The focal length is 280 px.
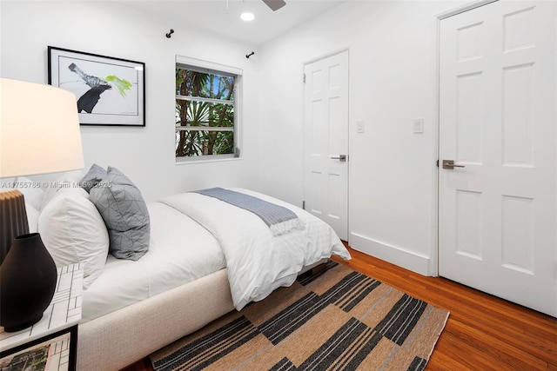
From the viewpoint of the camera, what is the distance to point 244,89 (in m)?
3.94

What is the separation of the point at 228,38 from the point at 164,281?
334 cm

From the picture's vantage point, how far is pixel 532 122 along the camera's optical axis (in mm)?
1778

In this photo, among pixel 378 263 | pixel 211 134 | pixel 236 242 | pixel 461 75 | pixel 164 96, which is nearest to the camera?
pixel 236 242

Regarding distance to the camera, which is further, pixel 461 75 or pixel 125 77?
pixel 125 77

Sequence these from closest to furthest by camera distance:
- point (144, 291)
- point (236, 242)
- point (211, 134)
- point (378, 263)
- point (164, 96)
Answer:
1. point (144, 291)
2. point (236, 242)
3. point (378, 263)
4. point (164, 96)
5. point (211, 134)

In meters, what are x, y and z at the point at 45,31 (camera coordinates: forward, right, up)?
(2.47, -2.09, 1.38)

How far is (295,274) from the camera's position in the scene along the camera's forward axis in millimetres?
1890

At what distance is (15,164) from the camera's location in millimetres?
768

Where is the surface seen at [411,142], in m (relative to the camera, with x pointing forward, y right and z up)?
(2.39, 1.15, 0.38)

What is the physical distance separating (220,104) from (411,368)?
11.8ft

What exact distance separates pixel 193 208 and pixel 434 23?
94.9 inches

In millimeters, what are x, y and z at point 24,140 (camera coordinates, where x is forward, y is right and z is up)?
(792, -728, 130)

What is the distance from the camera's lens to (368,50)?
267 centimetres

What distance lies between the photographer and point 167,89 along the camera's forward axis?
3230 millimetres

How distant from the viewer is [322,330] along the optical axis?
167 cm

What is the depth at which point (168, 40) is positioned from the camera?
319 cm

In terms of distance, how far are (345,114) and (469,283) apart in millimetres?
1892

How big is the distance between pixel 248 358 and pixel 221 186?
261 cm

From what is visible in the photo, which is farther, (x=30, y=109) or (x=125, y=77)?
(x=125, y=77)

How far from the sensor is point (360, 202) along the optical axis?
9.37ft

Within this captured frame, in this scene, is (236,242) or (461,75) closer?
(236,242)

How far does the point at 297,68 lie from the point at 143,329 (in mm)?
3144
